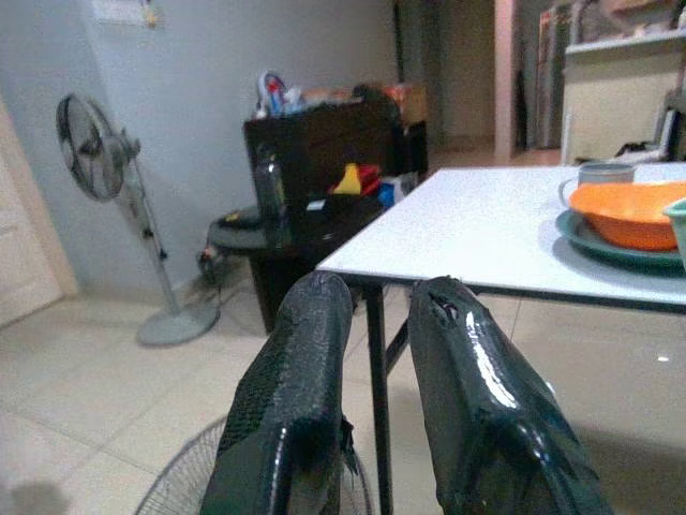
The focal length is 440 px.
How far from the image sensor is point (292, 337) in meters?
0.069

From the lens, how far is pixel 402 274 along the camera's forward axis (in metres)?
0.591

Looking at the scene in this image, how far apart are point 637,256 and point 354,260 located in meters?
0.359

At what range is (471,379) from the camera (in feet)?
0.214

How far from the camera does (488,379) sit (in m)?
0.064

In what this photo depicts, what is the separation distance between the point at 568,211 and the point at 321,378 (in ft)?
2.201

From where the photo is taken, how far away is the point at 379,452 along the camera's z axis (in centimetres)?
78.9

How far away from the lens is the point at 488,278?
1.784ft

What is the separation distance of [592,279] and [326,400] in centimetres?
52.4

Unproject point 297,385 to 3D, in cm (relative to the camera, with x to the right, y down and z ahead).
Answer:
(-0.7, 1.8, 6.1)

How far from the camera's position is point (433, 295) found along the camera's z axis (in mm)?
83

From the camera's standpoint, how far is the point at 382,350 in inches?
28.21

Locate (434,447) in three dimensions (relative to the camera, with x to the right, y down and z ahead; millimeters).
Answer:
(14, 30, 71)

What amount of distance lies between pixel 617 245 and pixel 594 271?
0.227 ft

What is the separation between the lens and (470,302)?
78 millimetres

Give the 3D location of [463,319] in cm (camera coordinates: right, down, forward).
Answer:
(2.0, 1.0, 7.4)
